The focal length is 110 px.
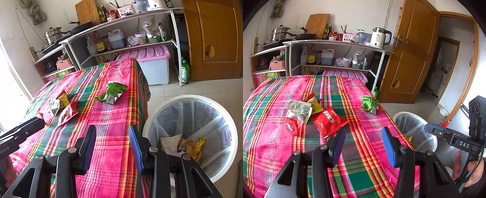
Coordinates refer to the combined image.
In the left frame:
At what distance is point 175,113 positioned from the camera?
1.019 ft

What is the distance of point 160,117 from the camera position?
11.55 inches

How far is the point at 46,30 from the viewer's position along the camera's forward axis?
126.7 cm

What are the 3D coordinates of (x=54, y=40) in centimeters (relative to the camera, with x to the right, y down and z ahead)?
(-80.6, -73.6, 108.2)

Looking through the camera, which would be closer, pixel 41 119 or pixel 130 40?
pixel 41 119

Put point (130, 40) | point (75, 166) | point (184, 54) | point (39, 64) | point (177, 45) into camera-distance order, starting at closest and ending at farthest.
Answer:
point (75, 166) < point (177, 45) < point (184, 54) < point (130, 40) < point (39, 64)

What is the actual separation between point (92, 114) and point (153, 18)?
1.081 meters

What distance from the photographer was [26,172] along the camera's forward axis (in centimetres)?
4.1

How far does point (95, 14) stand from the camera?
1.026m

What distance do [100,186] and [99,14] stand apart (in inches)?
56.98

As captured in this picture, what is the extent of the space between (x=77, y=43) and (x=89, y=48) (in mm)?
160

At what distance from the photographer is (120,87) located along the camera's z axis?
29.9 cm

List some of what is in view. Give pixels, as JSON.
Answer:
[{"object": "white bin", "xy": [230, 123]}]

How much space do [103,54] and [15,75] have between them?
4.110 ft

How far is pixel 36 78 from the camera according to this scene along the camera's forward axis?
1254mm

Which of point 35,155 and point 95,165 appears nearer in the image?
point 95,165

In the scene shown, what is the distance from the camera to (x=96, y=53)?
4.227 ft

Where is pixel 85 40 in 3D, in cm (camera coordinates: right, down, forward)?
(-44.8, -74.1, 125.7)
